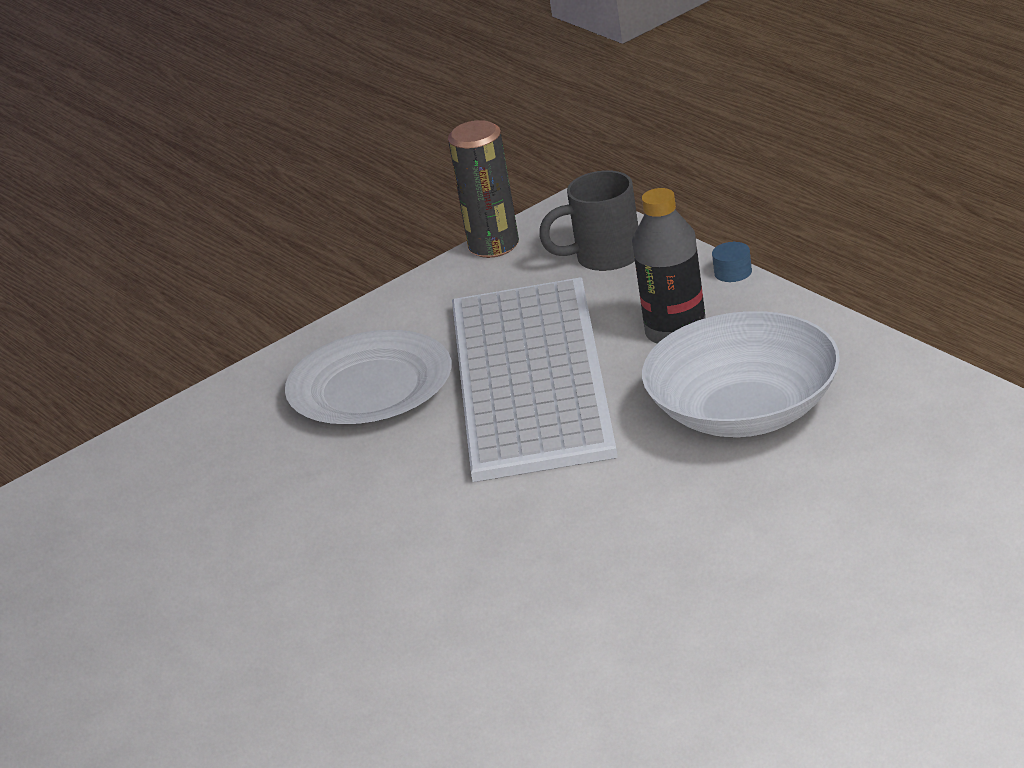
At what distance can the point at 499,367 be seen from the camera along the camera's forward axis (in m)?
2.294

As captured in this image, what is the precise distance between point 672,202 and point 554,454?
0.268m

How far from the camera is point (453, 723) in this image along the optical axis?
1.907m

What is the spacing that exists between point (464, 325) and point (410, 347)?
0.056 meters

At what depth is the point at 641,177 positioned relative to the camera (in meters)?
4.395

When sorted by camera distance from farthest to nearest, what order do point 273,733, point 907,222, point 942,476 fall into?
point 907,222 > point 942,476 > point 273,733

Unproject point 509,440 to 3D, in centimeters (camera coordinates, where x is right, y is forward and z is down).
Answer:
(-0.2, 219.1, 5.0)

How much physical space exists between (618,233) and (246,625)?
60.8 cm

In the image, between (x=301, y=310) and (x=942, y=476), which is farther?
(x=301, y=310)

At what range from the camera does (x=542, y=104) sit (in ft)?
15.403

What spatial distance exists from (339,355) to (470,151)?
0.247 metres

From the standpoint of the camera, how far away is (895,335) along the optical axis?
2270 mm

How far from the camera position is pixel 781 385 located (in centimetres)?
222.1

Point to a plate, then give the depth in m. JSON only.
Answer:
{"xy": [368, 376], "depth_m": 2.340}

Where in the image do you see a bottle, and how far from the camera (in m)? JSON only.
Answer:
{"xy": [666, 267], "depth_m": 2.266}

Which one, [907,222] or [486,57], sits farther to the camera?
[486,57]

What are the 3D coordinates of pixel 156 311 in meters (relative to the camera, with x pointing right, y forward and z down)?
(-0.616, 4.254, -0.126)

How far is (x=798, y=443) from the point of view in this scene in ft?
7.054

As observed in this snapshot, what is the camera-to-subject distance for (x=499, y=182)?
2457mm
